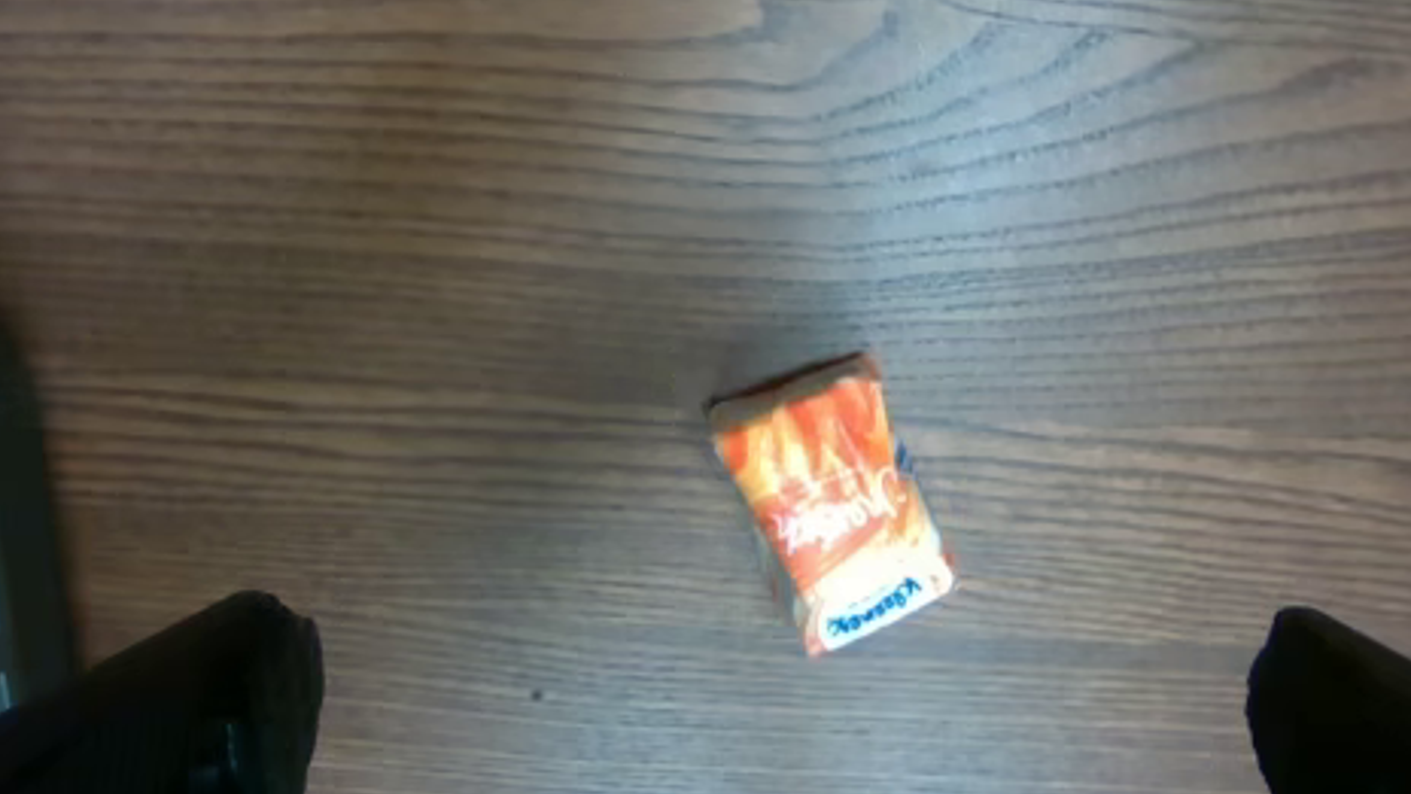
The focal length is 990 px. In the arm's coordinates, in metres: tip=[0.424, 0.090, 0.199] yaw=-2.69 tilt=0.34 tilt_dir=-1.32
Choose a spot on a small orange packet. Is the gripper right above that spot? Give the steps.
Small orange packet: pixel (816, 460)
Where the gripper would land: (726, 330)
Error right in the picture ≈ 0.025 m
Error up in the picture ≈ -0.032 m
Picture right, in the arm's axes = (cos(yaw), sin(yaw)) = (cos(-2.69), sin(-2.69)) = (-0.900, -0.436)
Picture up, in the arm's axes = (-sin(yaw), cos(yaw)) = (0.436, -0.900)
Move = error right * picture right + error up * picture up = 0.025 * (-0.900, -0.436) + (-0.032) * (0.436, -0.900) = (-0.036, 0.018) m
Target = tip + move = (0.424, 0.090) + (-0.036, 0.018) = (0.388, 0.108) m
Distance to move = sqrt((-0.036)^2 + 0.018^2) = 0.040 m
Lined up (within 0.02 m)? 0.040 >= 0.02, so no
